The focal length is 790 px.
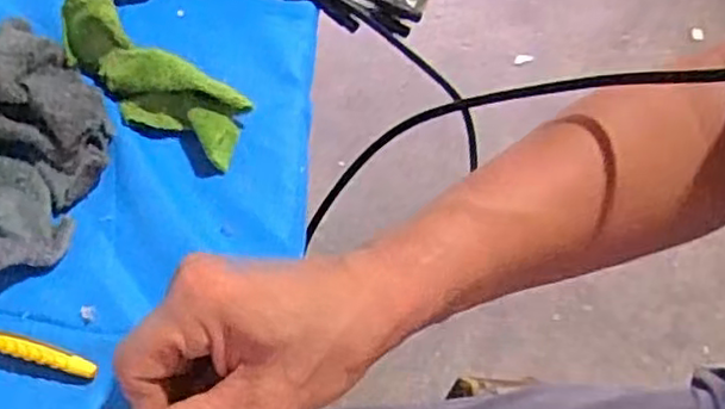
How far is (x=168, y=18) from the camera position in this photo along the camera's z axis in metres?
0.496

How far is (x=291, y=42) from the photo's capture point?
501mm

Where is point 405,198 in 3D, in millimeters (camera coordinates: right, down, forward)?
(57, -11, 1194)

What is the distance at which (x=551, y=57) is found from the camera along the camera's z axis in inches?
57.69

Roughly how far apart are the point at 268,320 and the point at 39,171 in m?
0.188

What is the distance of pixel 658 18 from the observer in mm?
1517

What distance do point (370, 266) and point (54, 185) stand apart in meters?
0.189

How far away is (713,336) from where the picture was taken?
1.139 meters

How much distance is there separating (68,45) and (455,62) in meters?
1.044

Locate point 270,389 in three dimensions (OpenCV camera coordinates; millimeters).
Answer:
(-36, 70, 304)

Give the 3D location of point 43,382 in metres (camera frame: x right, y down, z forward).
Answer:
(-0.150, 0.083, 0.355)

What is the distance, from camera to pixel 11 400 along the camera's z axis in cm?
34.7

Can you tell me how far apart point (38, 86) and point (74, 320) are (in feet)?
0.428

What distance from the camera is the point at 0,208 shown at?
386mm

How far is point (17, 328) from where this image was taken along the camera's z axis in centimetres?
36.6

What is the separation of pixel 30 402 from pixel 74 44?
8.26 inches

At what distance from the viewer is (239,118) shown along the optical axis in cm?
45.2
